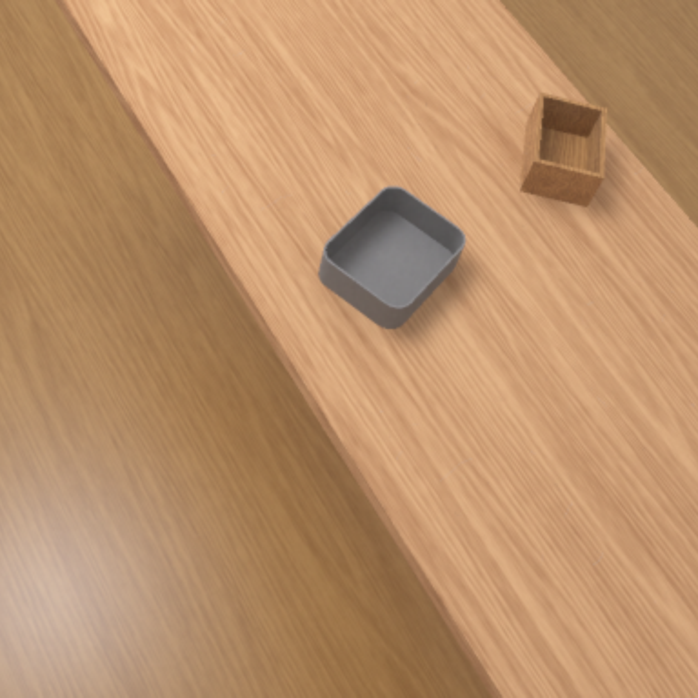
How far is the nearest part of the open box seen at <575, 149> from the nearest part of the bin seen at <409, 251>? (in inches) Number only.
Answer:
5.6
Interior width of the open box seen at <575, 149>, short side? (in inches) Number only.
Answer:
3.1
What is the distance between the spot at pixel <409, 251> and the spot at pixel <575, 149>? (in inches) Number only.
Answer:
11.7
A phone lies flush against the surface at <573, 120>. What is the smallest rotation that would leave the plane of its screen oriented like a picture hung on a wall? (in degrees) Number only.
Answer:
0
